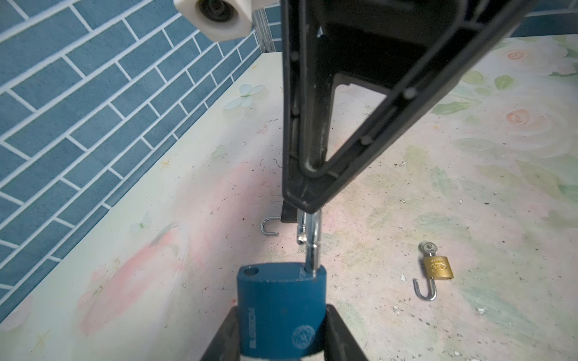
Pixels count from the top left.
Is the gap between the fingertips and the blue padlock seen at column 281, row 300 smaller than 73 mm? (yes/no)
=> Yes.
